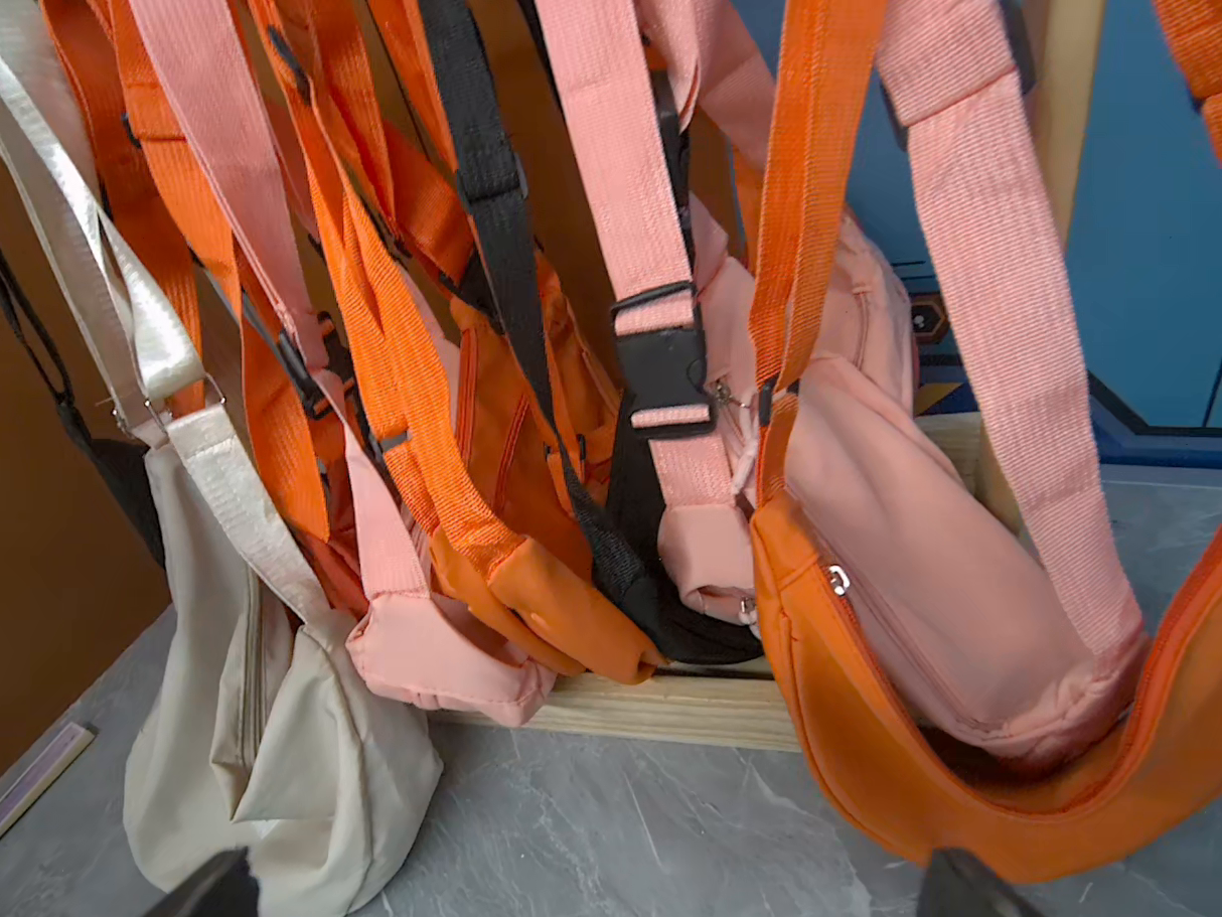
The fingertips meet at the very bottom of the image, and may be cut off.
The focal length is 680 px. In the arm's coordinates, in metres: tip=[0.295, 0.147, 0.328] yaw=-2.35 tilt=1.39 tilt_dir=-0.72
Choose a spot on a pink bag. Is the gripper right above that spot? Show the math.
Pink bag: pixel (951, 623)
Where the gripper would land: below the image
Error right in the image: about 0.123 m
Error up in the image: about 0.182 m
Image right, in the arm's axes = (cos(yaw), sin(yaw)) = (cos(-2.35), sin(-2.35)) = (-0.703, -0.711)
Image up, in the arm's axes = (-sin(yaw), cos(yaw)) = (0.711, -0.703)
Move = error right * image right + error up * image up = 0.123 * (-0.703, -0.711) + 0.182 * (0.711, -0.703) = (0.043, -0.215) m
New position = tip + move = (0.295, 0.147) + (0.043, -0.215) = (0.338, -0.068) m
Distance to move = sqrt(0.043^2 + (-0.215)^2) = 0.219 m
Lined up (within 0.02 m)? 0.219 >= 0.02, so no
